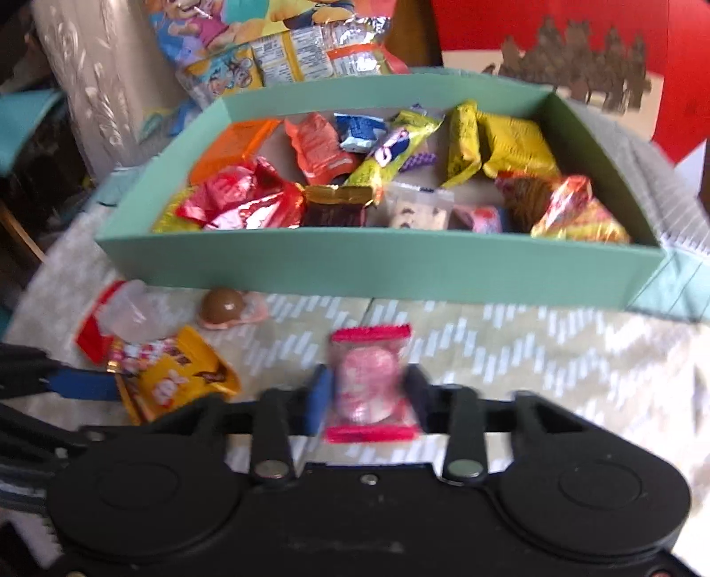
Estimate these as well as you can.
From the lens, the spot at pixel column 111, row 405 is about 0.168m away.
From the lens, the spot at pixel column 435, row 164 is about 0.268m away.
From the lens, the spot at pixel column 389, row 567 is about 0.034m away.
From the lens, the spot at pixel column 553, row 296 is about 0.176m away.
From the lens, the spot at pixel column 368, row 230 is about 0.154m away.
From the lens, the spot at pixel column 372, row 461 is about 0.141m away.
